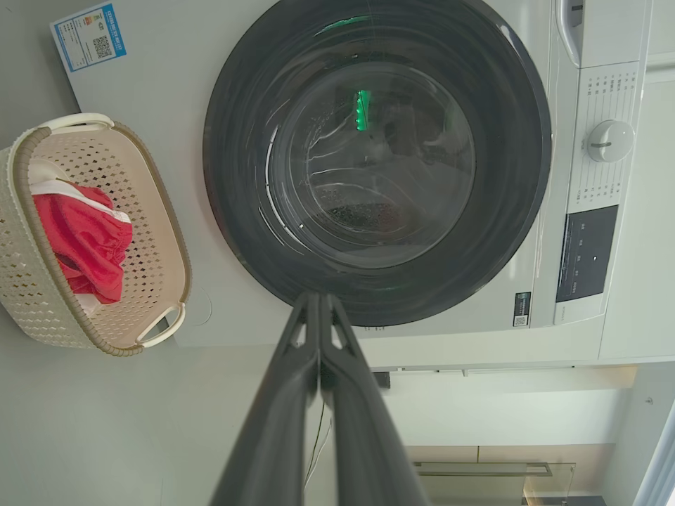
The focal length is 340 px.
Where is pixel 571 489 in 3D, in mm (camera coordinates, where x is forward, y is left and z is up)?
(2757, -1995, -2005)

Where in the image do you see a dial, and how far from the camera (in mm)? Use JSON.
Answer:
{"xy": [607, 141], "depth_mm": 474}

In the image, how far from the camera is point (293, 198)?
535 mm

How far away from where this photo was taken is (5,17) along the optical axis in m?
0.398

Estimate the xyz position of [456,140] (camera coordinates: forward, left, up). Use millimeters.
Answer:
(471, -162, 151)

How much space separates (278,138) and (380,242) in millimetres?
217

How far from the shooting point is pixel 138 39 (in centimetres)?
45.2

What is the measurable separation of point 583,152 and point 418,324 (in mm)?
347

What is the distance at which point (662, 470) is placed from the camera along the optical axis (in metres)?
2.183

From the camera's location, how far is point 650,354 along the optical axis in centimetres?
109.0

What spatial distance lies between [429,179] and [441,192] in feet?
0.085

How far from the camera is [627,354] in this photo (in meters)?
1.099

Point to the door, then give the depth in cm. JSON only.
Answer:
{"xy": [506, 175], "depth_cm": 45.7}

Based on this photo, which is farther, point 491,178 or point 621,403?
point 621,403

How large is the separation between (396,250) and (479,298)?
16.2 cm

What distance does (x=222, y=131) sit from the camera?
17.86 inches

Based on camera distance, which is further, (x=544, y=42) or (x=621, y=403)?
(x=621, y=403)

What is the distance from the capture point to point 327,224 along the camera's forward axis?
0.546 meters
